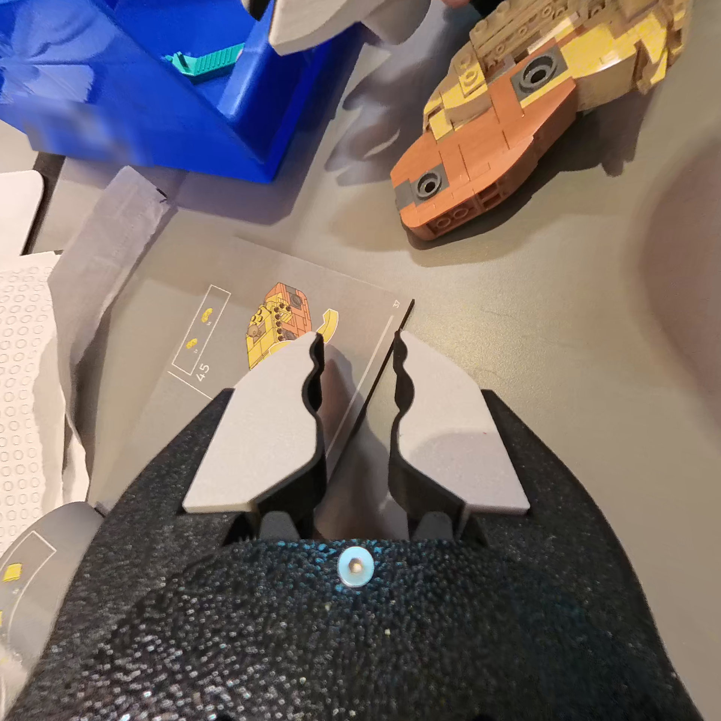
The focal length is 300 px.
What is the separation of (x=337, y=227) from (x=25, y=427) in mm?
225

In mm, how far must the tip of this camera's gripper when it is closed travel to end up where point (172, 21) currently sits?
334

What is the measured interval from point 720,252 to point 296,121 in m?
0.219

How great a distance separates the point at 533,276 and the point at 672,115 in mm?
87

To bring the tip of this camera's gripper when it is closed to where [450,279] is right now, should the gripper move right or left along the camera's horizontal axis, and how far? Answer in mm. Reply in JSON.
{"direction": "right", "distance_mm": 44}

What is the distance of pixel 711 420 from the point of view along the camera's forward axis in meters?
0.107

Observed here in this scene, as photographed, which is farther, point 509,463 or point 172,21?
point 172,21

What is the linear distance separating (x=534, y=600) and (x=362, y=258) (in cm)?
15.0

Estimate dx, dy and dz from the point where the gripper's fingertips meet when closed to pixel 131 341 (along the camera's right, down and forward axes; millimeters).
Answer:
(-155, -2, 62)

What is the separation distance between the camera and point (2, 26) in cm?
12.5

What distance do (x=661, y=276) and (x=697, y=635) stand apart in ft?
0.411

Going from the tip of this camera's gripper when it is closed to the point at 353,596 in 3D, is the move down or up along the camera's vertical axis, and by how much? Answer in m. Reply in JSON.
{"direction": "down", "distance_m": 0.046}

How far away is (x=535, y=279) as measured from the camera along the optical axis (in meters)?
0.134

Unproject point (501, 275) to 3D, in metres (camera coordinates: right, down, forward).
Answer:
(0.065, -0.039, 0.139)

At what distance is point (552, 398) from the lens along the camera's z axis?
4.88 inches

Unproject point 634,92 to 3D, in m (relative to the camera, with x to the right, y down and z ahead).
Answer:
(0.122, -0.119, 0.134)

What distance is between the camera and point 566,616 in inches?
1.73

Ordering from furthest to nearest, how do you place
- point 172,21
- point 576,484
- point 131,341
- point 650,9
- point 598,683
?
point 172,21 → point 131,341 → point 650,9 → point 576,484 → point 598,683

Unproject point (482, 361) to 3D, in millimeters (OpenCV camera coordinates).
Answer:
(54, 0, 135)

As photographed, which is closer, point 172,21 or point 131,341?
point 131,341

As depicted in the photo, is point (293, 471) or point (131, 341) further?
point (131, 341)

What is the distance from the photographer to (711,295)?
11.4cm

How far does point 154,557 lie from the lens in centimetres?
5.3

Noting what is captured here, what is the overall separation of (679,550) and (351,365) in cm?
13.9

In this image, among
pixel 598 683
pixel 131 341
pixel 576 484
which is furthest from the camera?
pixel 131 341

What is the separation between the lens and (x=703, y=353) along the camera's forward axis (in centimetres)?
11.1

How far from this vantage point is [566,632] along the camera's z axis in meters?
0.042
